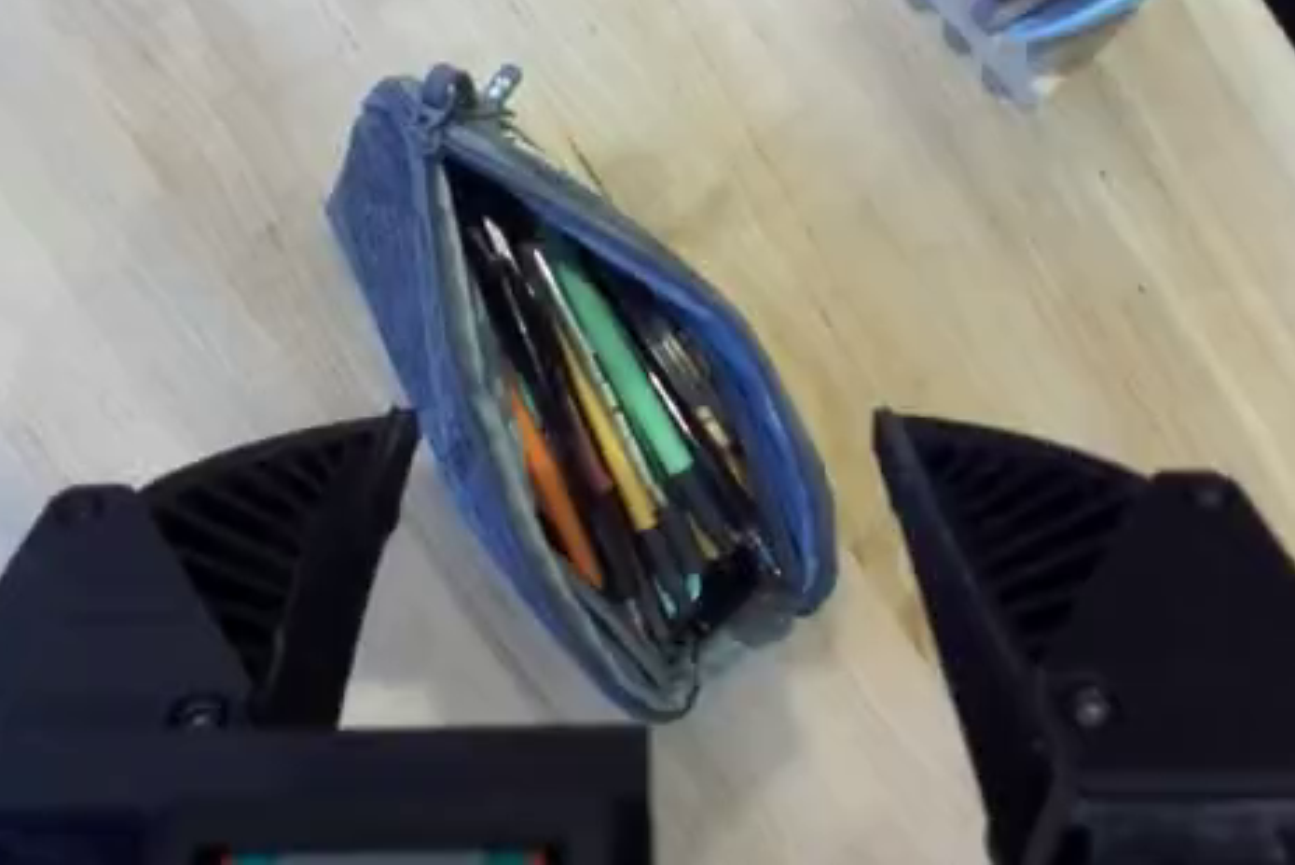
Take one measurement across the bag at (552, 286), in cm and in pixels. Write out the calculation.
Real size ≈ 22.0 cm
Edge pixels: (462, 71), (711, 665)
Apparent size = √((711 − 462)² + (665 − 71)²) = 644 px
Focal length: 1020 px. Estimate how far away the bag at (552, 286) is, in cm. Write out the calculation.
Depth = focal length × real size / apparent size = 1020 × 22.0 / 644 = 34.8 cm
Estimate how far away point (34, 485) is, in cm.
35.8
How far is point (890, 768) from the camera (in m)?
0.41
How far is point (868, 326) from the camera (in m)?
0.42
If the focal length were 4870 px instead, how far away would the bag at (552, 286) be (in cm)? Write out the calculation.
Depth = focal length × real size / apparent size = 4870 × 22.0 / 644 = 166.4 cm
